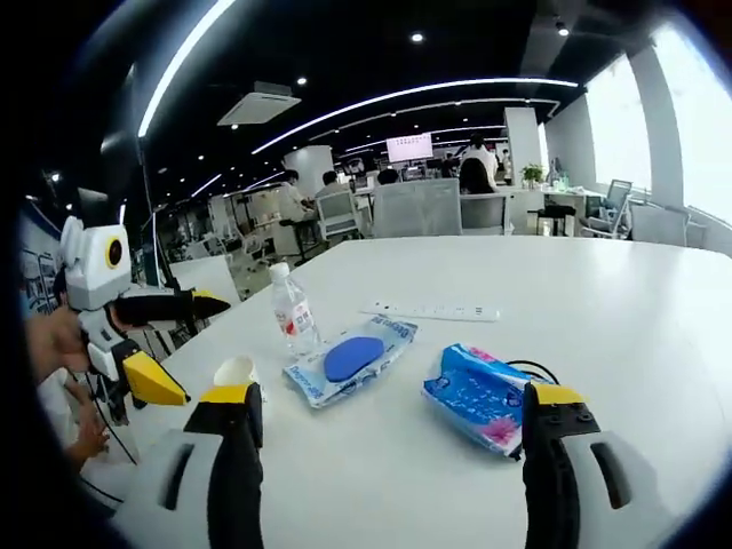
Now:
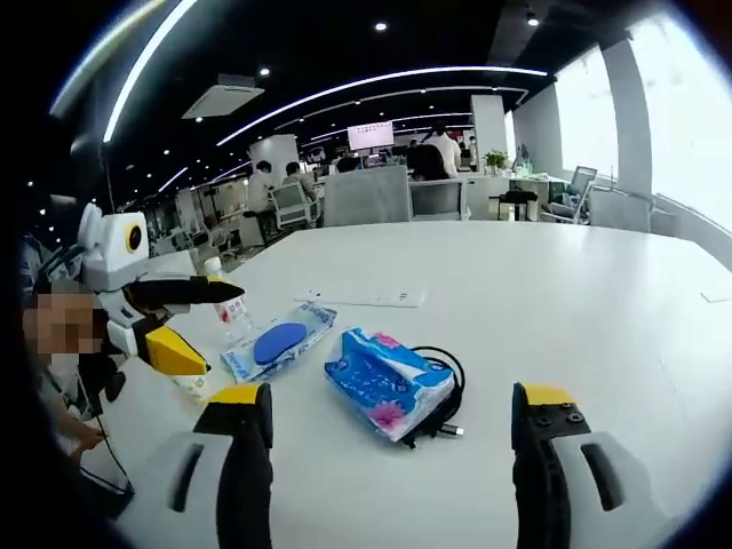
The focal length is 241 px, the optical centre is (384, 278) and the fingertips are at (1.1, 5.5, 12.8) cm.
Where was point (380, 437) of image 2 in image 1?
[490, 452]
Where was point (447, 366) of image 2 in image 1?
[544, 379]
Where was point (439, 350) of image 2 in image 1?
[533, 364]
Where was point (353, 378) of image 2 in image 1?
[460, 395]
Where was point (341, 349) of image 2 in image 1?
[440, 365]
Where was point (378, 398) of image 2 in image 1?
[490, 414]
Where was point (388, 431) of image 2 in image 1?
[502, 446]
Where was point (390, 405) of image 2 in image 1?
[504, 420]
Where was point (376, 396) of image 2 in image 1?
[489, 412]
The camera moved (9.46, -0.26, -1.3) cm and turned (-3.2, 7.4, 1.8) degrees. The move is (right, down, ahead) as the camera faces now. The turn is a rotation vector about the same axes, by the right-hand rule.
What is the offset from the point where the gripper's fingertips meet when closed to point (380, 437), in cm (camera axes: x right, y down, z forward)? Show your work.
In image 1: (490, 452)
Lens distortion: too large to triangulate
Depth by eye ≈ 24.0 cm
Right of the camera ≈ -0.6 cm
Down from the camera ≈ 18.8 cm
Offset = (right, down, depth) - fingertips = (-0.6, 18.8, 24.0) - (1.1, 5.5, 12.8) = (-1.7, 13.3, 11.2) cm
Between the fingers? no
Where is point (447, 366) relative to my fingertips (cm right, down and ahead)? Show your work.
In image 1: (544, 379)
Lens distortion: too large to triangulate
Depth by eye ≈ 30.5 cm
Right of the camera ≈ 8.5 cm
Down from the camera ≈ 11.9 cm
Offset = (right, down, depth) - fingertips = (8.5, 11.9, 30.5) - (1.1, 5.5, 12.8) = (7.4, 6.4, 17.7) cm
Between the fingers? no
